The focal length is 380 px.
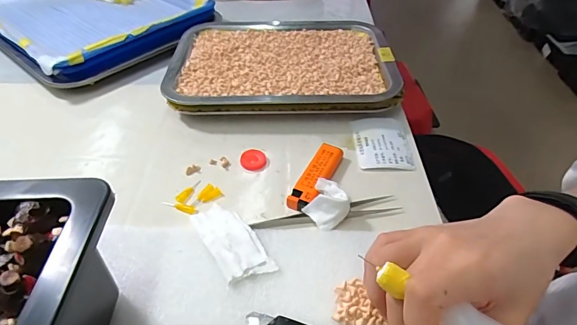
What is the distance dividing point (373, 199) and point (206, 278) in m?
0.16

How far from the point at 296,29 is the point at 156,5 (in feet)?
0.80

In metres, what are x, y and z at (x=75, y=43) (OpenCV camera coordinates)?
(-0.283, -0.158, 0.502)

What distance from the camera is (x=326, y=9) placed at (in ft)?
2.18

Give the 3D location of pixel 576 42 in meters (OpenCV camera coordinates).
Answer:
(1.544, -0.643, 2.027)

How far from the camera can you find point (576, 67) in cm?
187.9

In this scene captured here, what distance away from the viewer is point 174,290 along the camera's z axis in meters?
0.27

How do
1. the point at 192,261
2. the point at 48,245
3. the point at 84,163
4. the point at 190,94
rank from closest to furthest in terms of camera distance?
the point at 48,245 < the point at 192,261 < the point at 84,163 < the point at 190,94

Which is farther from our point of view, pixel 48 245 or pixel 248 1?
pixel 248 1

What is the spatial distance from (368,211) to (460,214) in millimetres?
363

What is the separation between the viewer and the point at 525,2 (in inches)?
79.37

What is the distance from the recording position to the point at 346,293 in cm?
26.5

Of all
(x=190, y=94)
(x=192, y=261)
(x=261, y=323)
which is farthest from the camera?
(x=190, y=94)

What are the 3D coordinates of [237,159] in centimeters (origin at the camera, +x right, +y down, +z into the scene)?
(-5.1, -0.3, 37.4)

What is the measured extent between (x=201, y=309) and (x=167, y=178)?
14.2cm

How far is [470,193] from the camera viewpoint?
625 mm

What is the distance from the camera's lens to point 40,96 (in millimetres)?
452

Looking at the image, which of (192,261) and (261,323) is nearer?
(261,323)

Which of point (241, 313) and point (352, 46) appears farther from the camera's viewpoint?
point (352, 46)

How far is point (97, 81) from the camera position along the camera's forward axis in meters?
0.45

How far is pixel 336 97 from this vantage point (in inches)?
15.49

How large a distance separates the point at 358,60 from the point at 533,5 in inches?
82.70

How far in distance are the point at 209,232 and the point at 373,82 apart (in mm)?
247
